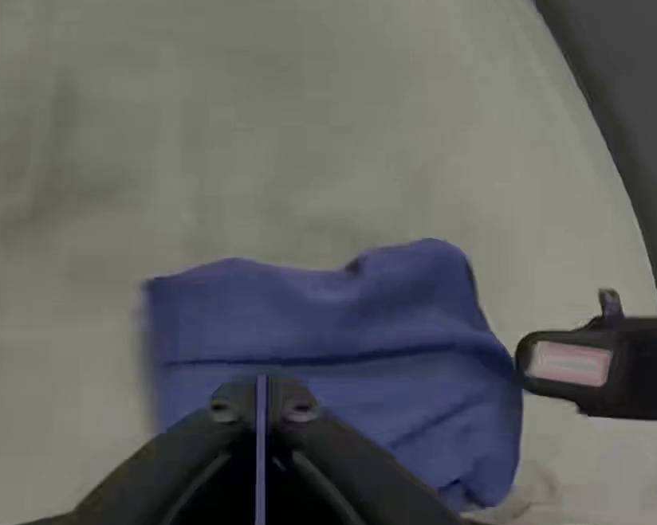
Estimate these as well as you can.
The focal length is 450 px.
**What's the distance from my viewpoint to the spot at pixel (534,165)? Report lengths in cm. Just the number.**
57.3

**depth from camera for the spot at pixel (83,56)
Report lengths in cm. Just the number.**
21.8

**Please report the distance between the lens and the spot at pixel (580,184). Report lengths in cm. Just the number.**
69.2

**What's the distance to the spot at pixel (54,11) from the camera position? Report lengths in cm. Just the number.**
21.0

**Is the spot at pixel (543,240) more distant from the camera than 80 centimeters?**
no

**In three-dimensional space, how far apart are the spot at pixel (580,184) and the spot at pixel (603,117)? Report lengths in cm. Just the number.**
46.8

